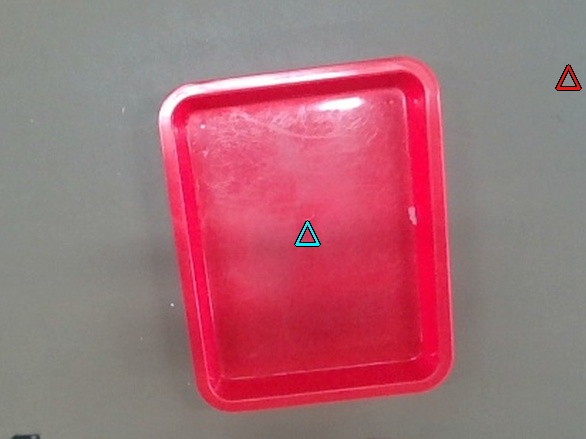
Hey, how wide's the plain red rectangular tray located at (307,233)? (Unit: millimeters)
263
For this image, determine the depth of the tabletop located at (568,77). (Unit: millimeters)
530
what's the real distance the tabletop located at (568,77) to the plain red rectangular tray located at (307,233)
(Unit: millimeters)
294
